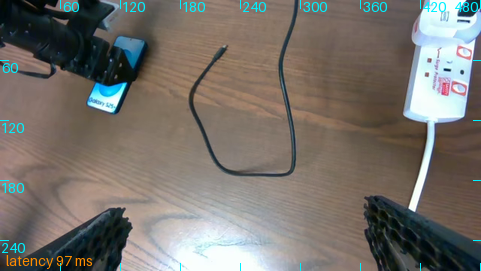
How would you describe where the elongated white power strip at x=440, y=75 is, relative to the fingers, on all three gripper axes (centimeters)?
27.2 cm to the right, 0.8 cm up and 26.0 cm forward
